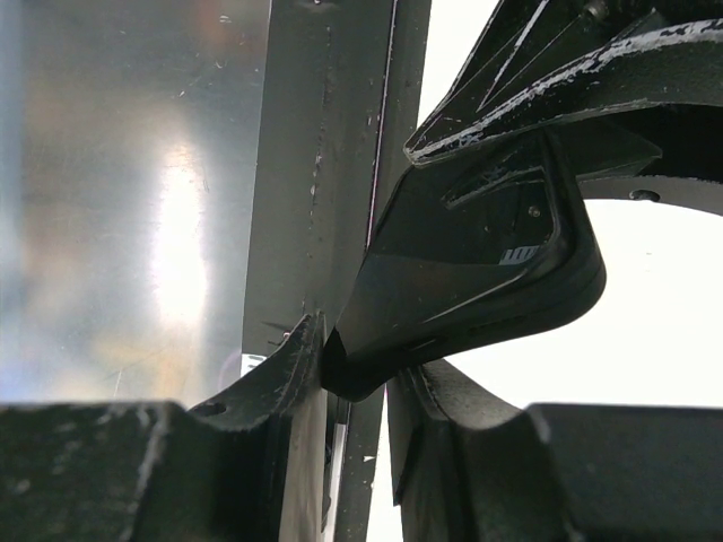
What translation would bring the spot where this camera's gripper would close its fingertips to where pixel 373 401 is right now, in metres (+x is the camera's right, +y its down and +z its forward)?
(0.012, 0.120, 0.326)

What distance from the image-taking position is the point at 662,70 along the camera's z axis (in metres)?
0.111

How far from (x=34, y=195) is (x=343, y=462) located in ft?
1.579

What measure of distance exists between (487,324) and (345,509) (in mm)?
450

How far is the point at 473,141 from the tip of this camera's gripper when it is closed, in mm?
83

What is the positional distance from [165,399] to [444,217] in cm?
42.6

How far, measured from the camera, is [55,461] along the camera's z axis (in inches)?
1.22

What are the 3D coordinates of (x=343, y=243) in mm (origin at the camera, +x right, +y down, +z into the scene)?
(-20, -33, 463)

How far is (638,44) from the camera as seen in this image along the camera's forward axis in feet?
0.360

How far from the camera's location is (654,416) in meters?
0.034

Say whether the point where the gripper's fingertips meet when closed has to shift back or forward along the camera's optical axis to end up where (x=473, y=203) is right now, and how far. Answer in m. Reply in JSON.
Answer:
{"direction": "forward", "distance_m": 0.019}

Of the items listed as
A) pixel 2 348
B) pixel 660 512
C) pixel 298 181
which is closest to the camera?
pixel 660 512

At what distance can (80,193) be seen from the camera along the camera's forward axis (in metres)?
0.510

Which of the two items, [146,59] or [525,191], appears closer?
[525,191]

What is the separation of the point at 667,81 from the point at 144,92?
1.684ft

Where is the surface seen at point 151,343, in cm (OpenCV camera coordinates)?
(-24.9, 8.2, 51.5)

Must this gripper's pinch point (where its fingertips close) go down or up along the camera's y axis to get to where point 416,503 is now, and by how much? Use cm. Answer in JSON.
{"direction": "down", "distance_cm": 2.7}

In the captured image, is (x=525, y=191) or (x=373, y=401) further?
(x=373, y=401)

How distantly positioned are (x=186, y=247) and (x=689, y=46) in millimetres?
480

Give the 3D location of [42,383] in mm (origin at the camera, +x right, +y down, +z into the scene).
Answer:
(-403, 137, 546)

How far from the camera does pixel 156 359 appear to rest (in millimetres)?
516

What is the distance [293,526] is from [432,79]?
43.0 cm

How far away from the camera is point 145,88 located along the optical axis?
0.482 metres

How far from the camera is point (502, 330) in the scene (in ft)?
0.335

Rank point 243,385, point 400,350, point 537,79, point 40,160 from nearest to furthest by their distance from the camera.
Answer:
1. point 243,385
2. point 400,350
3. point 537,79
4. point 40,160

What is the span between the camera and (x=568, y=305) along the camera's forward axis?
0.312ft

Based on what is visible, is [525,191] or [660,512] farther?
[525,191]
